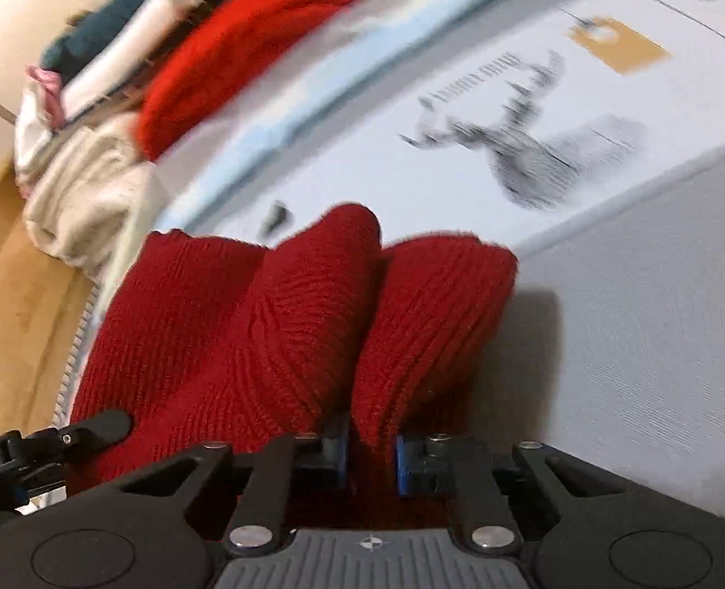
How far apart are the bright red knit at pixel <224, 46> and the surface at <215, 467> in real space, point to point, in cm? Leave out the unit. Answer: 78.8
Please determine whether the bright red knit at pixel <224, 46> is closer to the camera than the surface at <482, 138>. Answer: no
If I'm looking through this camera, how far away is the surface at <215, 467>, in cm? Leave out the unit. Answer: 7.7
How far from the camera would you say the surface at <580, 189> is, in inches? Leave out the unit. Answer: 9.7
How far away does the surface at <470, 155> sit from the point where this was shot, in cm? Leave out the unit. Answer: 33.7
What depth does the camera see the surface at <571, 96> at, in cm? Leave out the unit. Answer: 28.9
